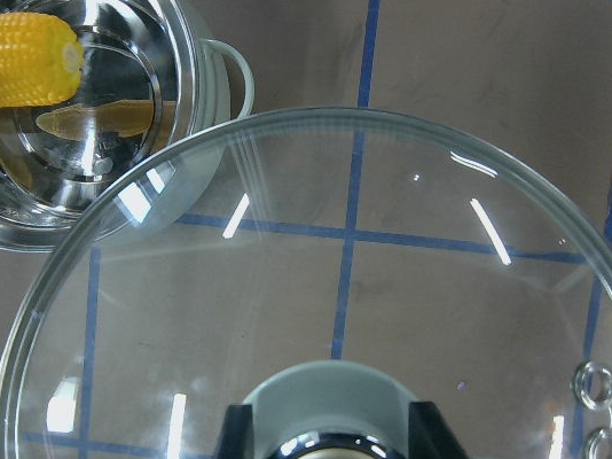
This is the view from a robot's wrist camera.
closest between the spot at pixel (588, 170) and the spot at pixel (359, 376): spot at pixel (359, 376)
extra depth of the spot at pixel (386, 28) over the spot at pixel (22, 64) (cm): 17.3
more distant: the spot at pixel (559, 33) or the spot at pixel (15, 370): spot at pixel (559, 33)
